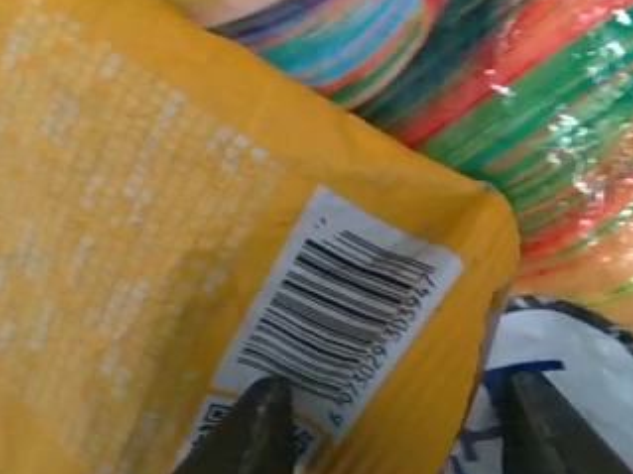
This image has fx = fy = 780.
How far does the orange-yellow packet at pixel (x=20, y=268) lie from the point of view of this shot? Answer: 10.1 centimetres
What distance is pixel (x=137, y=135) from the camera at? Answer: 8.9 centimetres
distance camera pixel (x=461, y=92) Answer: 8.3 centimetres
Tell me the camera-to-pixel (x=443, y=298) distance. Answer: 8.4 centimetres
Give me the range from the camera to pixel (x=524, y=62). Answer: 8.0 centimetres
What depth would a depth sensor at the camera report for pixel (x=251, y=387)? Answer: 8.9 centimetres
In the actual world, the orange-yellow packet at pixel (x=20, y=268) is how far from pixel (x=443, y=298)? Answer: 5.3 centimetres
